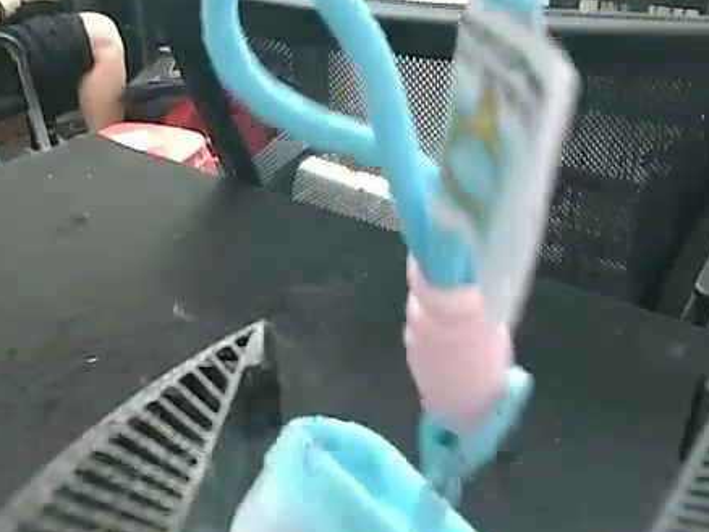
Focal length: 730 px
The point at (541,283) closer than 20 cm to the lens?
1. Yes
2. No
2. No
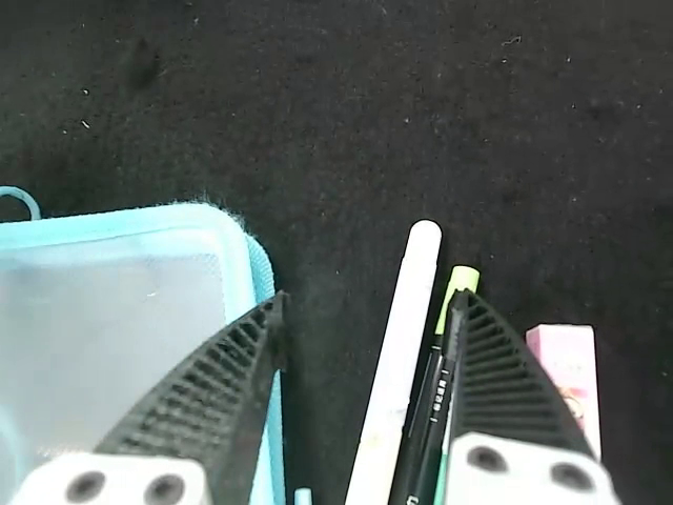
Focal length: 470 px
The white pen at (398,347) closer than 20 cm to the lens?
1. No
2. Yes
2. Yes
